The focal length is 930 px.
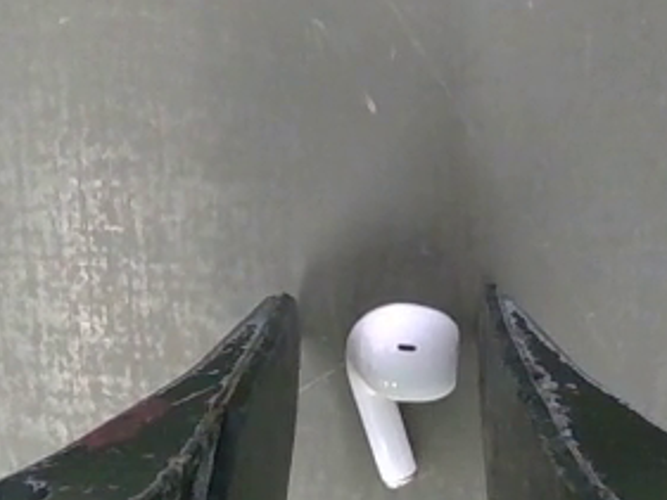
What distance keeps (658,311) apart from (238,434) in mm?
80

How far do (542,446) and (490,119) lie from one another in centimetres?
6.9

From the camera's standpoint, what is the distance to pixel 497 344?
12.1cm

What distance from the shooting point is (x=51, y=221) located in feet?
0.531

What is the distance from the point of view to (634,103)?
140mm

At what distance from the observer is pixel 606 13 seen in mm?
138

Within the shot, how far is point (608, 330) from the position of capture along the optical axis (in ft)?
0.486

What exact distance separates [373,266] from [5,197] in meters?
0.064

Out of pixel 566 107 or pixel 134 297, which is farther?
pixel 134 297

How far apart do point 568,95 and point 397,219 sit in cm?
3.4

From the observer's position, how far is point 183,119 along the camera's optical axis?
154mm

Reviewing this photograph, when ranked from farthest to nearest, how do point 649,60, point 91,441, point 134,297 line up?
1. point 134,297
2. point 649,60
3. point 91,441

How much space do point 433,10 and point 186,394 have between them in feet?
0.239

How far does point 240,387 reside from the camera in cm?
10.6

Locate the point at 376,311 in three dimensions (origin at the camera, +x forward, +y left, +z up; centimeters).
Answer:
(15.1, -0.7, -1.0)

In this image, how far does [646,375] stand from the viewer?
0.488 ft

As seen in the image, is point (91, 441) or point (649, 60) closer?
point (91, 441)

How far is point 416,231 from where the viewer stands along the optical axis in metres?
0.151

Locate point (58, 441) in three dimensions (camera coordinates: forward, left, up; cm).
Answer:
(17.1, 4.8, -3.4)

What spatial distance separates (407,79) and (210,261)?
4.5cm

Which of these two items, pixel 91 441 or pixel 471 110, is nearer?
pixel 91 441

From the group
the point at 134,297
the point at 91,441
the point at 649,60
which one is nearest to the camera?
the point at 91,441

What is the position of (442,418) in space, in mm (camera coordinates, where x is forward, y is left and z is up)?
(157, -18, -28)
